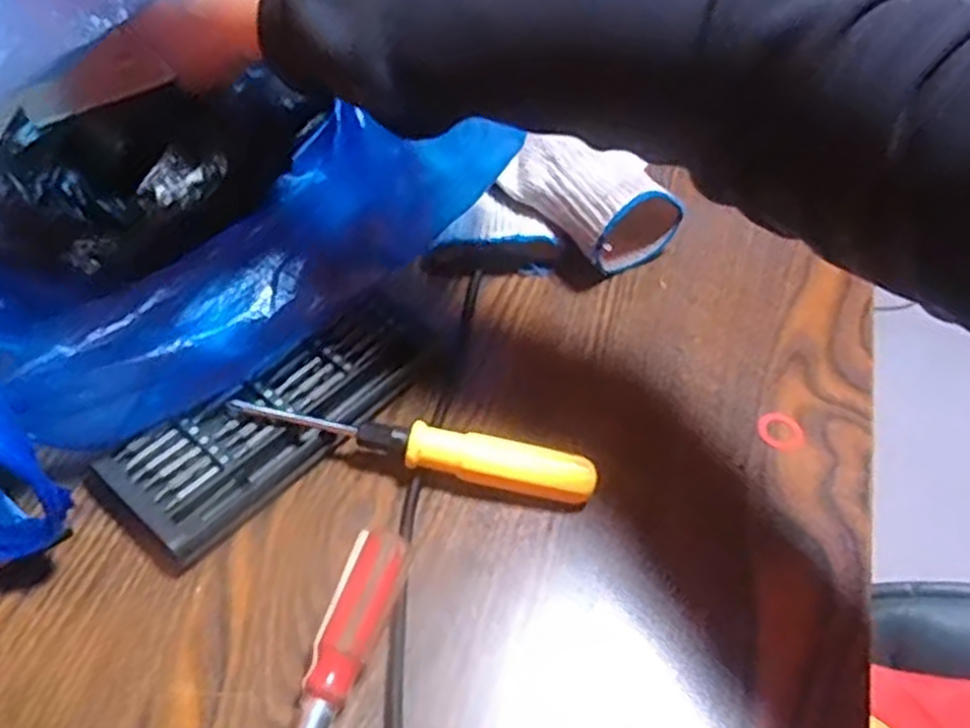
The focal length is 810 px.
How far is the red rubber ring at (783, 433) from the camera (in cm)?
38.1
